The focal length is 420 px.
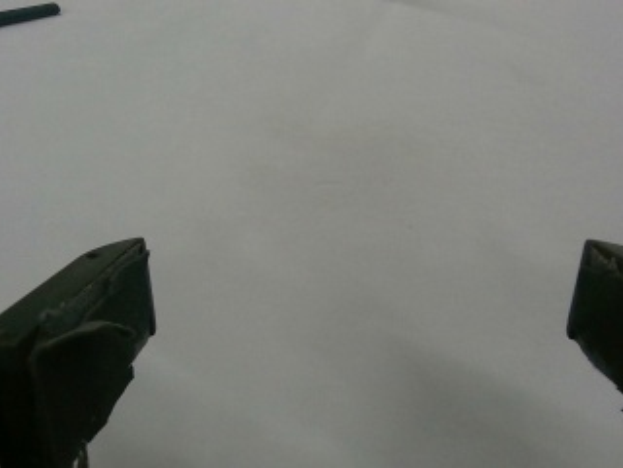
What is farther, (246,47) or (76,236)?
(246,47)

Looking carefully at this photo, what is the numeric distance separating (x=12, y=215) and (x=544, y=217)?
214 millimetres

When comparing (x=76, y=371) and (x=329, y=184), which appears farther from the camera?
(x=329, y=184)

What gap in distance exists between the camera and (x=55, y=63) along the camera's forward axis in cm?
21.7

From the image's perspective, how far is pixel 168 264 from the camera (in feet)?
0.531

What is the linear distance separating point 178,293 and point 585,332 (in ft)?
0.416

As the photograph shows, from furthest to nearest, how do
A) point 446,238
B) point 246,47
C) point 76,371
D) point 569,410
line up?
point 246,47, point 446,238, point 569,410, point 76,371

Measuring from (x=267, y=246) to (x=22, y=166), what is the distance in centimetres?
11.8

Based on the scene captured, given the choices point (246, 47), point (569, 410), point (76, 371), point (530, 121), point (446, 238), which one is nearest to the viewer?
point (76, 371)

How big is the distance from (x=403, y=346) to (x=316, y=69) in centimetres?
13.6

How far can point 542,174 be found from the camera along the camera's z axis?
0.172 metres

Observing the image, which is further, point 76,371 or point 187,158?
point 187,158

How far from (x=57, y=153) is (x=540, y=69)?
226 millimetres

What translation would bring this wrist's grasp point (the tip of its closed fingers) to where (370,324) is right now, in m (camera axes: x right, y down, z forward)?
(0.010, 0.025, 0.036)

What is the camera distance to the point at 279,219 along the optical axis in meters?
0.168

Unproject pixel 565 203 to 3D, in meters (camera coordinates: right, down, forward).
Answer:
(0.101, -0.012, 0.165)

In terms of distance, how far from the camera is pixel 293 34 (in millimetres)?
218

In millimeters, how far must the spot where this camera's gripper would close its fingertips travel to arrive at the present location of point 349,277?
45

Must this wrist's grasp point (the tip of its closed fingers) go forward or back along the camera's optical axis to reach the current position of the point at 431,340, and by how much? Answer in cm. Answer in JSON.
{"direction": "forward", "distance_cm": 3.2}

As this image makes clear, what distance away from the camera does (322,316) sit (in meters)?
0.150

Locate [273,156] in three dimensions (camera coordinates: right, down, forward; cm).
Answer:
(-1.6, -3.3, 18.2)

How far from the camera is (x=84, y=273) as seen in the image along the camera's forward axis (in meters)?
0.073

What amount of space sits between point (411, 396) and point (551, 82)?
15.7 cm

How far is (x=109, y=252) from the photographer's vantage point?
8.2cm

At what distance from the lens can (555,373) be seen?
0.451ft

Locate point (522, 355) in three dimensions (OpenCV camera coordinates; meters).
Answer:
(0.071, 0.041, 0.141)

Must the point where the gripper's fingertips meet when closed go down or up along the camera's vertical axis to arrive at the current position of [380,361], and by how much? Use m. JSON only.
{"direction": "down", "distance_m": 0.037}
